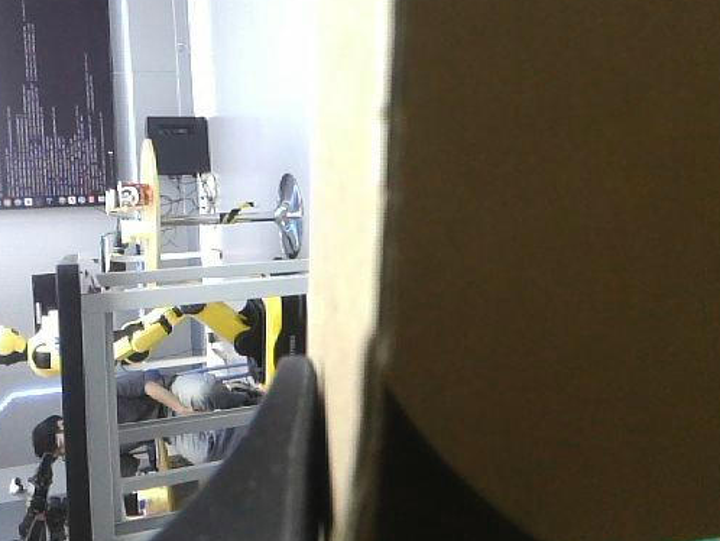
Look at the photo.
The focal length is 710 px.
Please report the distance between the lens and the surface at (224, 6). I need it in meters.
4.139 m
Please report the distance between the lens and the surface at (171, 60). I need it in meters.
4.665 m
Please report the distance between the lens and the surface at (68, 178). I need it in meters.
4.555 m
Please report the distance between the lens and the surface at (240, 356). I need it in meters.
3.612 m
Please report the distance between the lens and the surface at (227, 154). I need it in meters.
4.256 m
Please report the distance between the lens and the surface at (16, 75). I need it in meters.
4.397 m
